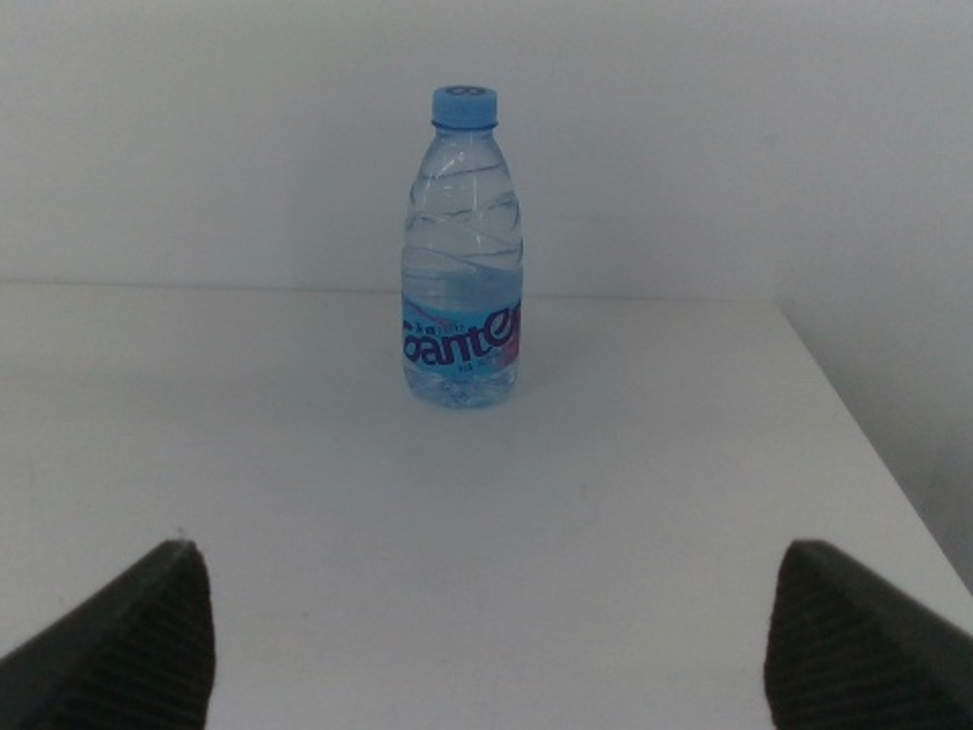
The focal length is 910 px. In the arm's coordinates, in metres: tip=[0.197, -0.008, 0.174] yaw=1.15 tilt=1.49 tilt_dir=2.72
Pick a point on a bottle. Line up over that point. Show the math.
Bottle: pixel (465, 246)
Going straight down, the gripper lands: below the picture
Gap right in the picture ≈ 0.005 m
Gap up in the picture ≈ 0.363 m
Picture right, in the arm's axes = (cos(yaw), sin(yaw)) = (cos(1.15), sin(1.15)) = (0.408, 0.913)
Picture up, in the arm's axes = (-sin(yaw), cos(yaw)) = (-0.913, 0.408)
Move = gap right × picture right + gap up × picture up = 0.005 × (0.408, 0.913) + 0.363 × (-0.913, 0.408) = (-0.329, 0.153) m
Target = tip + move = (0.197, -0.008) + (-0.329, 0.153) = (-0.132, 0.145) m
Length of the move = √((-0.329)² + 0.153²) = 0.363 m
Lined up already (within 0.02 m)? 0.363 ≥ 0.02, so no
